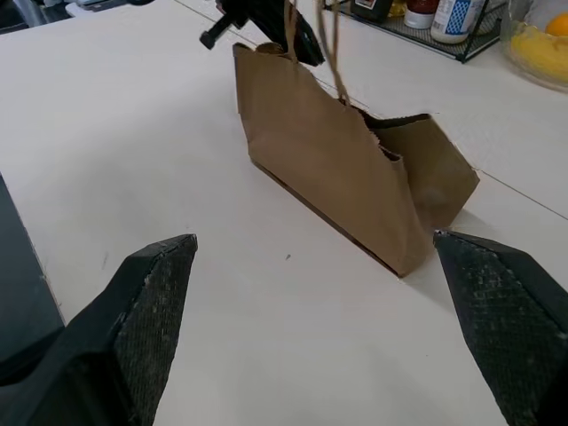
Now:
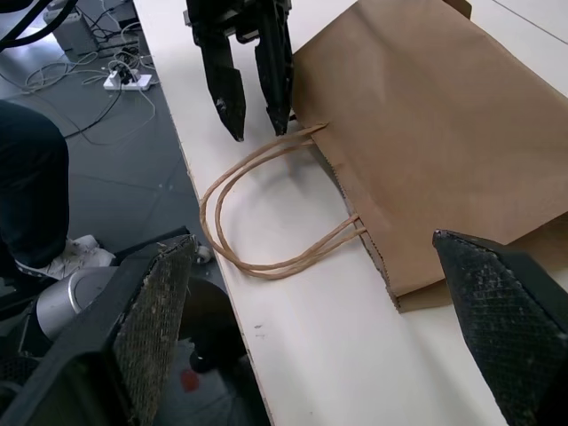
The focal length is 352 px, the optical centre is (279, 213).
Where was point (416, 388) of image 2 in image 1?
out of view
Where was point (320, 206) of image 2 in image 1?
hidden
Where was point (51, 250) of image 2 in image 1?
out of view
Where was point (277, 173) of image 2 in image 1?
hidden
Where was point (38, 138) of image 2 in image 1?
out of view
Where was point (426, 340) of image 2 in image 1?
[286, 391]
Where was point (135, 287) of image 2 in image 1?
on the gripper
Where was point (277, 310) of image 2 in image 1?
hidden
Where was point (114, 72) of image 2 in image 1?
out of view
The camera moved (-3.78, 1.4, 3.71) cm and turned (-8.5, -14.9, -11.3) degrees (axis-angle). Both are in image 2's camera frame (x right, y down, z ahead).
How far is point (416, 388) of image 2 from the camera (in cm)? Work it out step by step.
In image 1: out of view, so can't triangulate
Depth by eye ≈ 18.2 cm
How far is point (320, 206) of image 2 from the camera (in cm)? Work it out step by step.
In image 1: hidden, so can't triangulate
Depth by eye ≈ 24.9 cm
